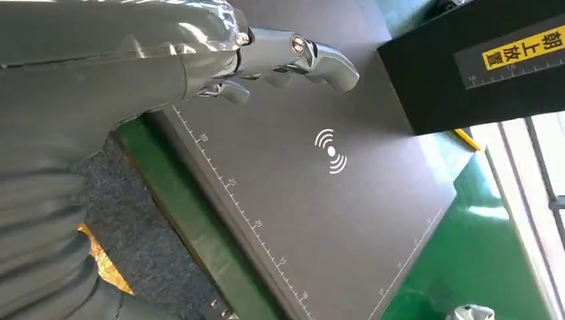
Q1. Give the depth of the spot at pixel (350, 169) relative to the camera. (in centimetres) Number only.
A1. 33.5

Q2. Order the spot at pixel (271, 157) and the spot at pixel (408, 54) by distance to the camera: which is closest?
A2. spot at pixel (271, 157)

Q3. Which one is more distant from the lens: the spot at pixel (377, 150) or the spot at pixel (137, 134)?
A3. spot at pixel (377, 150)

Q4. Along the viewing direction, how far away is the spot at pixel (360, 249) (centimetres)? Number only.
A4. 32.8

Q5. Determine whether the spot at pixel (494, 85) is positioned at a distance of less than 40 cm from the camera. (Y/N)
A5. Y

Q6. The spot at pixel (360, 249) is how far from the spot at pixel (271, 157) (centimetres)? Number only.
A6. 15.3

